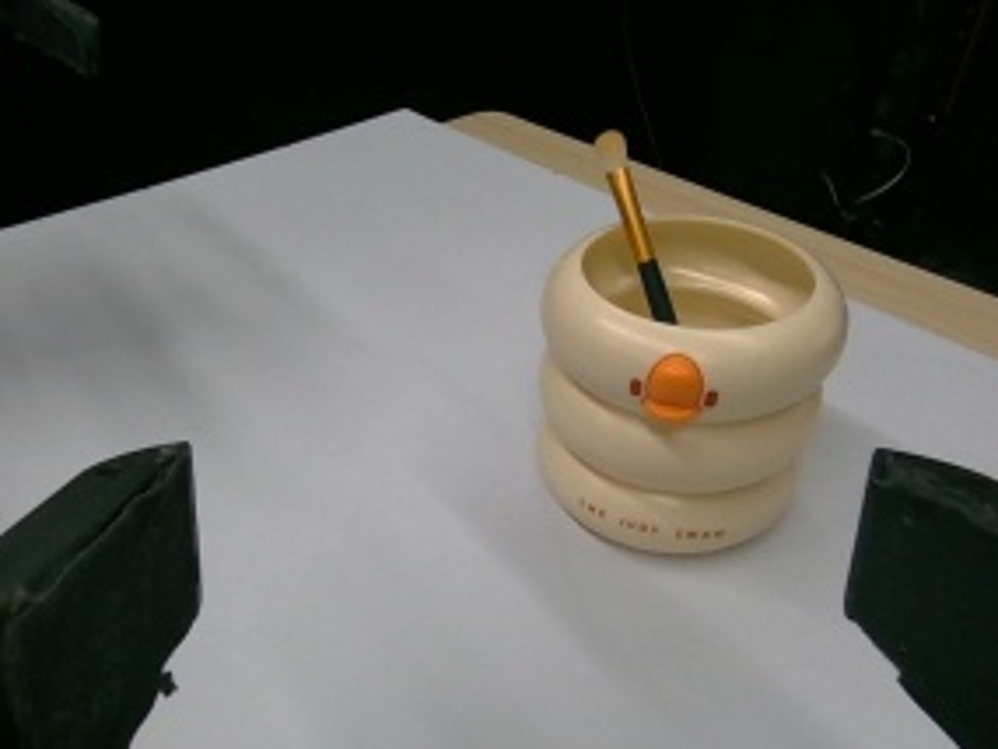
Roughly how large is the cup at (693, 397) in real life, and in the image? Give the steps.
Physical size ≈ 12.7 cm
Edges: (693, 218), (693, 551)
Apparent size = 551 − 218 = 333 px
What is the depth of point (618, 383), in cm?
24.1
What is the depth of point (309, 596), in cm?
28.7
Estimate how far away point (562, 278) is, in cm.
26.4
